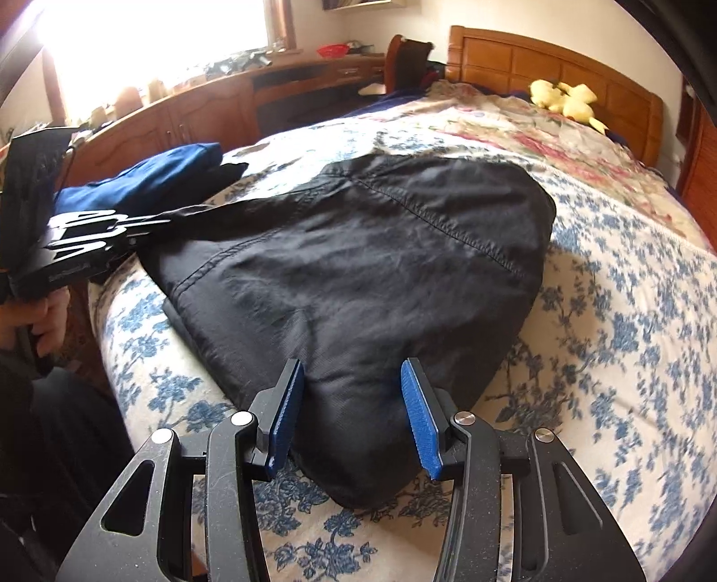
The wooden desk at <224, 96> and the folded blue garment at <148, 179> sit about eighty centimetres from each other.
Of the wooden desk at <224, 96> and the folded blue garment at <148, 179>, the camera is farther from the wooden desk.
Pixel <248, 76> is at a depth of eighty-three centimetres.
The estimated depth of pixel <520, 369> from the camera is nineteen centimetres.
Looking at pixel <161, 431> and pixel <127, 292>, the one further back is pixel <127, 292>.
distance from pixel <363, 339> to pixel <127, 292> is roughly thirty-one centimetres
